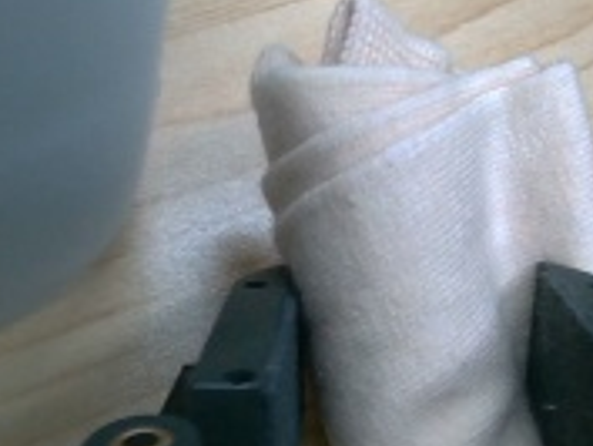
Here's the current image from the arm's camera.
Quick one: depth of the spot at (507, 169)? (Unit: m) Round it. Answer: Maybe 0.09 metres.
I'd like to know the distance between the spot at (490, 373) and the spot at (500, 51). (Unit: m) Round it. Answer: Straight line: 0.09 metres.
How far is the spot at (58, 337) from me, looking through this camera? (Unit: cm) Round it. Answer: It's roughly 11 centimetres from the lens.
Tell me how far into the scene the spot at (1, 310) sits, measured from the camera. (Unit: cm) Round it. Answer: I'd estimate 10 centimetres.
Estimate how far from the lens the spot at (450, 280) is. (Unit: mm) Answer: Close to 87 millimetres.
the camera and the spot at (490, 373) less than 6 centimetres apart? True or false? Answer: False
